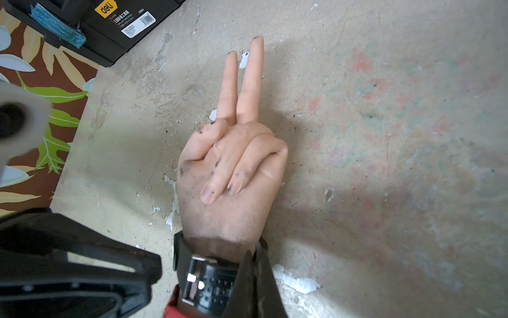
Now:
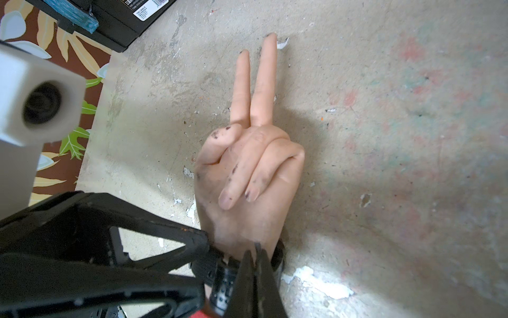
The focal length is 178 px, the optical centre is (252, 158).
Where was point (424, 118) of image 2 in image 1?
[374, 119]
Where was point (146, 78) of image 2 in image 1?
[131, 90]
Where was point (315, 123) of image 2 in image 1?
[285, 127]
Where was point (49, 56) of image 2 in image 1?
[33, 70]
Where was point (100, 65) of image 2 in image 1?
[86, 79]
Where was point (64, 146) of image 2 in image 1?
[42, 159]
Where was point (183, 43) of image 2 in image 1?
[168, 58]
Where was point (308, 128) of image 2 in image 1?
[279, 132]
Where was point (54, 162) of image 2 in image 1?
[29, 176]
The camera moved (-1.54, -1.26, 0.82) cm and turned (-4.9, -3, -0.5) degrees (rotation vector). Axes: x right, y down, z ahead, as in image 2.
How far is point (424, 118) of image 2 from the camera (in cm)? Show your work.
Same point in image 1: (374, 119)
Lens distortion: small
With the camera's turn undone = (374, 119) rotated by (4.9, 3, 0.5) degrees = (392, 102)
Parallax in x = 392 − 424 = -32 px
Pixels from centre = 392 − 252 = 140 px
Depth = (focal length × move right − pixels from centre × move ahead) / parallax = (178 × (-1.54) − 140 × 0.82) / (-32) = (-274.12 − 114.8) / (-32) = -388.92 / (-32) = 12.2 cm
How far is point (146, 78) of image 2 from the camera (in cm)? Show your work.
Same point in image 1: (131, 90)
Lens distortion: small
With the camera's turn undone = (131, 90) rotated by (4.9, 3, 0.5) degrees = (141, 74)
Parallax in x = 141 − 146 = -5 px, too small to triangulate
Estimated depth ≈ 36.1 cm
